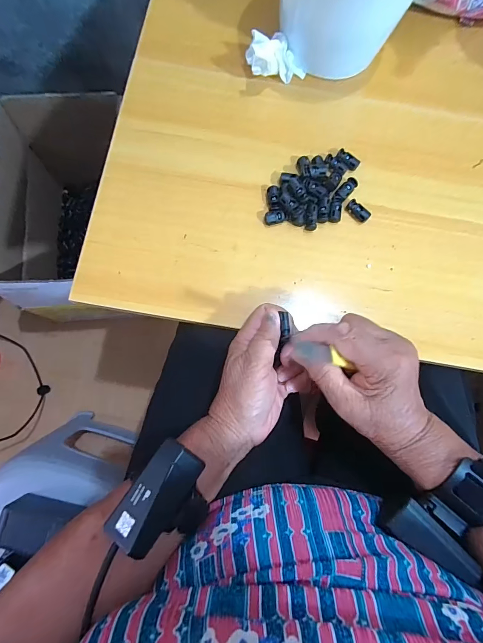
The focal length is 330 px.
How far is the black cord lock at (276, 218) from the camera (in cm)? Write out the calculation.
Edges: (264, 217), (285, 217)
Physical size: about 2.3 cm
Size in pixels = 285 - 264 = 21 px
Depth = focal length * physical size / size in pixels = 330 * 2.3 / 21 = 36.1 cm
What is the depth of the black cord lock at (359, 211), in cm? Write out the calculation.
Edges: (347, 203), (367, 220)
Physical size: about 2.9 cm
Size in pixels = sqrt((367 - 347)^2 + (220 - 203)^2) = 26 px
Depth = focal length * physical size / size in pixels = 330 * 2.9 / 26 = 36.8 cm
